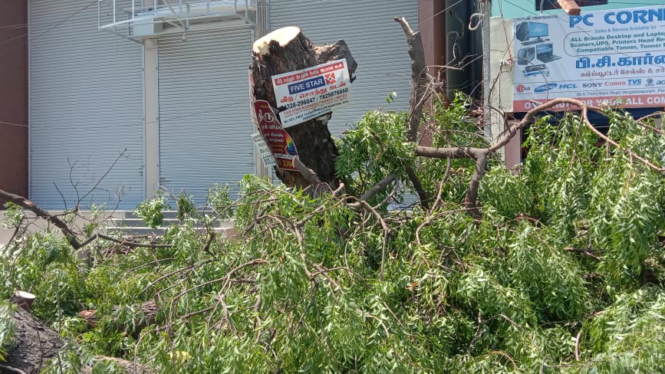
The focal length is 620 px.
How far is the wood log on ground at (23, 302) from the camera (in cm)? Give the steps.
Endpoints: (12, 295), (32, 304)
Physical size ≈ 17.5 cm
Size in the image = √((32 - 12)² + (304 - 295)²) = 22 px
Distance from the camera = focal length × physical size / size in the image = 620 × 17.5 / 22 = 493.2 cm
